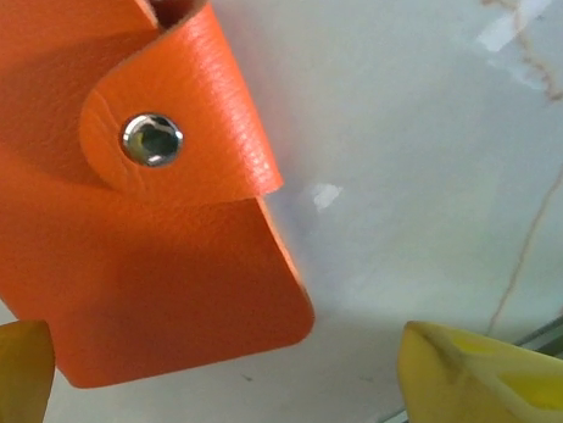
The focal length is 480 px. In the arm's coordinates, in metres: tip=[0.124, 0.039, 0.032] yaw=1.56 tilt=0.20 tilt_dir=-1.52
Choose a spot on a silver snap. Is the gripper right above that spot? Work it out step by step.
Silver snap: at (151, 139)
Going straight down, the gripper lands at: (233, 318)
Gap right in the image: about -0.012 m
Gap up in the image: about 0.042 m
Image right, in the arm's axes = (cos(yaw), sin(yaw)) = (cos(1.56), sin(1.56)) = (0.011, 1.000)
Image up, in the arm's axes = (-sin(yaw), cos(yaw)) = (-1.000, 0.011)
Move = gap right * image right + gap up * image up = -0.012 * (0.011, 1.000) + 0.042 * (-1.000, 0.011) = (-0.042, -0.012) m
New position = tip + move = (0.124, 0.039) + (-0.042, -0.012) = (0.082, 0.027) m
Distance to move = sqrt((-0.042)^2 + (-0.012)^2) = 0.044 m
Lined up (within 0.02 m)? 0.044 >= 0.02, so no
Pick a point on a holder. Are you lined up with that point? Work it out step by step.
Holder: at (51, 88)
Going straight down, the gripper lands at: (233, 318)
Gap right in the image: about -0.033 m
Gap up in the image: about 0.049 m
Image right, in the arm's axes = (cos(yaw), sin(yaw)) = (cos(1.56), sin(1.56)) = (0.011, 1.000)
Image up, in the arm's axes = (-sin(yaw), cos(yaw)) = (-1.000, 0.011)
Move = gap right * image right + gap up * image up = -0.033 * (0.011, 1.000) + 0.049 * (-1.000, 0.011) = (-0.049, -0.032) m
New position = tip + move = (0.124, 0.039) + (-0.049, -0.032) = (0.075, 0.007) m
Distance to move = sqrt((-0.049)^2 + (-0.032)^2) = 0.059 m
Lined up (within 0.02 m)? 0.059 >= 0.02, so no
